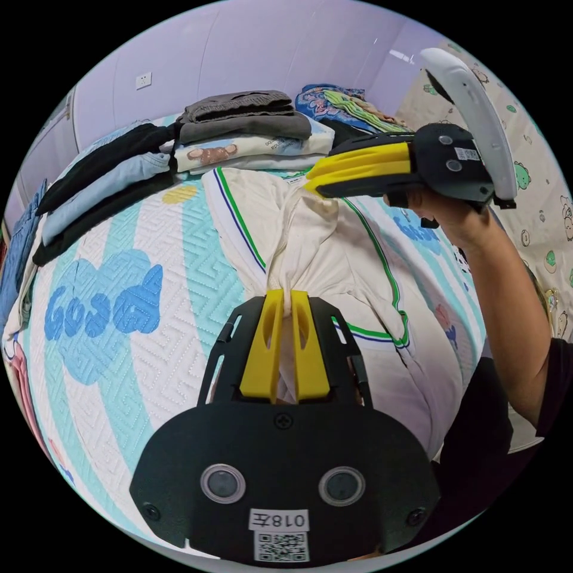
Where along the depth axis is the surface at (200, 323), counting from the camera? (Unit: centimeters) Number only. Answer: 20.3
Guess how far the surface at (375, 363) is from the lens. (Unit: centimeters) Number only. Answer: 21.8
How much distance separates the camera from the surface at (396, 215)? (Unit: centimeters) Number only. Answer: 45.3
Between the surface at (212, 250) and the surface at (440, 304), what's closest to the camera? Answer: surface at (212, 250)
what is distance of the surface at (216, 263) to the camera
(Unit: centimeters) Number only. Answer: 24.6
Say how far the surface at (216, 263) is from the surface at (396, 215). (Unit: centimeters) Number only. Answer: 55.0
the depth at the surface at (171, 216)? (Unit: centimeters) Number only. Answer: 26.3
